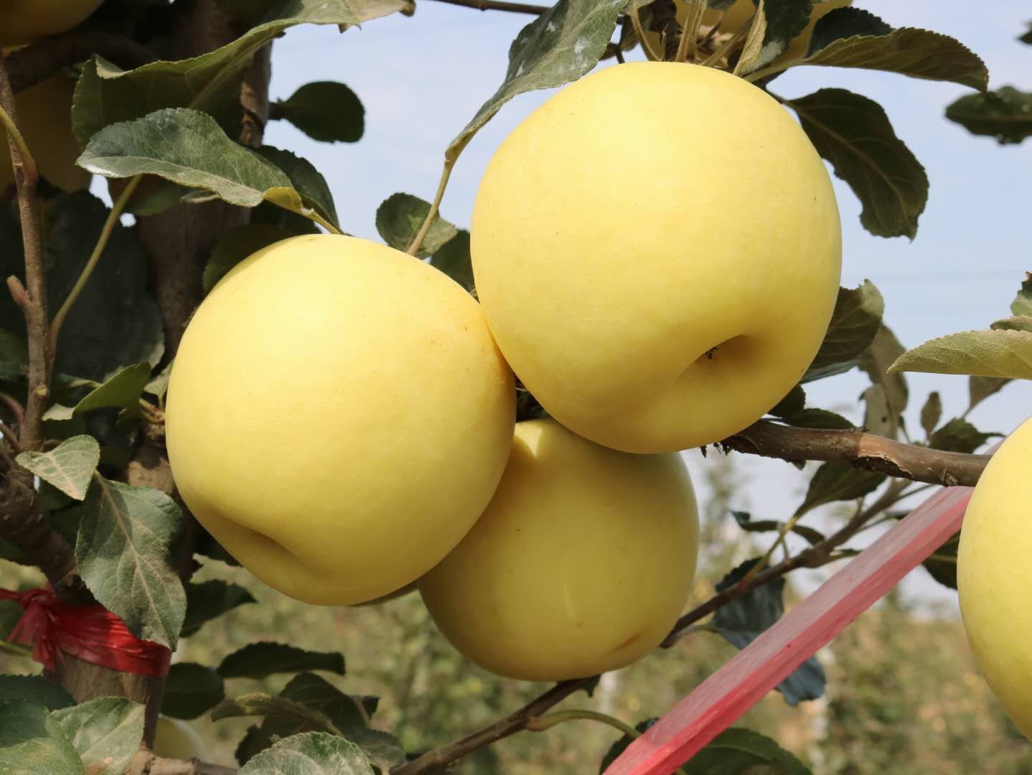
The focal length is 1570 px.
[INFO] the apple cluster at (589, 320) depth from viewpoint (cm): 32.7
[INFO] the brown branch at (860, 453) depth (cm): 34.8
[INFO] distance from camera to the yellow apple at (657, 254) (cm): 32.0
[INFO] sensor-to-green leaf at (184, 157) distance (cm): 36.4
